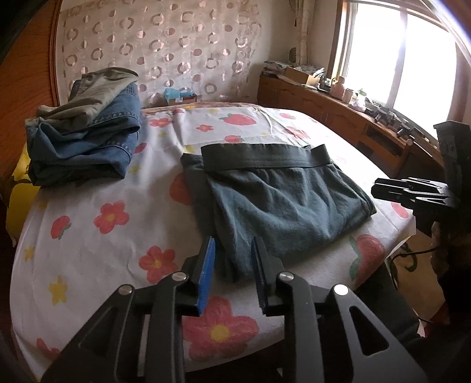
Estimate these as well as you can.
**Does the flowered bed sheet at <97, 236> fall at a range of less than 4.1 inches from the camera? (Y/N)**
N.

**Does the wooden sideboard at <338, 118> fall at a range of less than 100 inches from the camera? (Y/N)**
Y.

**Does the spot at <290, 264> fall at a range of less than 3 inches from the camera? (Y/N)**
N.

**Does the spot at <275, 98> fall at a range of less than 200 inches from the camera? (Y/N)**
Y.

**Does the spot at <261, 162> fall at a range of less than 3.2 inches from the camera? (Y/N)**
N.

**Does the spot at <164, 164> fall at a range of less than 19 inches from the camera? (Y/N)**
Y.

